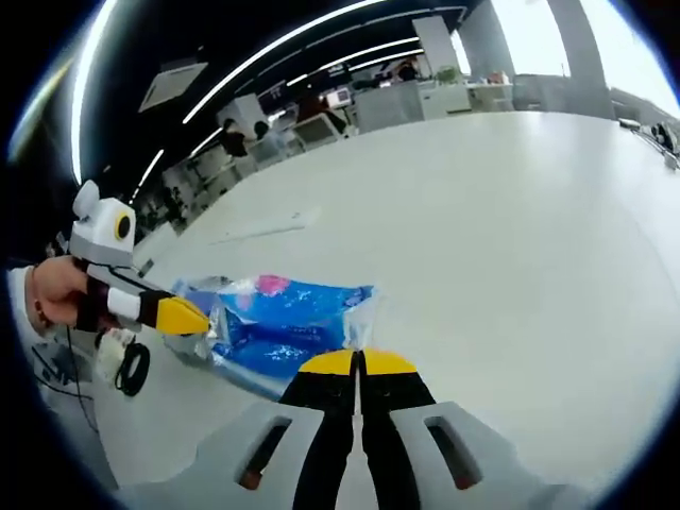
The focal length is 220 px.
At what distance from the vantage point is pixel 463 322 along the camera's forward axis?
0.432 feet

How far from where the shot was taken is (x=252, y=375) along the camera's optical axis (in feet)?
0.467

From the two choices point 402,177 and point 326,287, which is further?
point 402,177

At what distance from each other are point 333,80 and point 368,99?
191.4 centimetres

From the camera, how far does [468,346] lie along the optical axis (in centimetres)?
11.8

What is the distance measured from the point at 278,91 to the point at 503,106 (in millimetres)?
3041

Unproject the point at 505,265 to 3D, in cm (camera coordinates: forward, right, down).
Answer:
(15.1, 12.3, 1.4)

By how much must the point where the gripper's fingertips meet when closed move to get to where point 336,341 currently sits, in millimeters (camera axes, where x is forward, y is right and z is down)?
(1, -21, 3)

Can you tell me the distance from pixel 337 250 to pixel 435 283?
0.117 m

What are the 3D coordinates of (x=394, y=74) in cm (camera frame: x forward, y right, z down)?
(428.4, 104.4, -425.5)

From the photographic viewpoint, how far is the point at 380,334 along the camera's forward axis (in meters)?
0.150

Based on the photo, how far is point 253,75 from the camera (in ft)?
12.336

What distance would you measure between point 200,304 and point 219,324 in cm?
10.4

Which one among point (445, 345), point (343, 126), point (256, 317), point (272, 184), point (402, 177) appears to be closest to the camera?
point (445, 345)

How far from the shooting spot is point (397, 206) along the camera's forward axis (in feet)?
0.902

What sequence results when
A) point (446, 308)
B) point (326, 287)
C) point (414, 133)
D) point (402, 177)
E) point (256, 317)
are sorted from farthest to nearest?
point (414, 133) > point (402, 177) > point (326, 287) > point (256, 317) > point (446, 308)

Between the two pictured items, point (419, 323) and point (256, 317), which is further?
point (256, 317)

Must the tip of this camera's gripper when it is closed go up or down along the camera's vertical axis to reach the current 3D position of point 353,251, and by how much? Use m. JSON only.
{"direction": "up", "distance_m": 0.051}

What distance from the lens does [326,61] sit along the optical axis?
12.851ft

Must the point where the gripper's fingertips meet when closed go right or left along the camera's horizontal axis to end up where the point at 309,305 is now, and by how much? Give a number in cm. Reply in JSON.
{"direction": "left", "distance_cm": 4.5}

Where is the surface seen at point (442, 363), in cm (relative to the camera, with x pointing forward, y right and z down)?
(11.6, 5.5, 7.1)

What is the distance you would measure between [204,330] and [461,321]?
203mm

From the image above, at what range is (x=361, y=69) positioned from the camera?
4.236 m

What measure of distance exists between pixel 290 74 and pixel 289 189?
18.223 feet

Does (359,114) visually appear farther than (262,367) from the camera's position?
Yes

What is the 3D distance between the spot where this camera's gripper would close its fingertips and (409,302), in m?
0.049

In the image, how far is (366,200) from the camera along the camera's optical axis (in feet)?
1.043
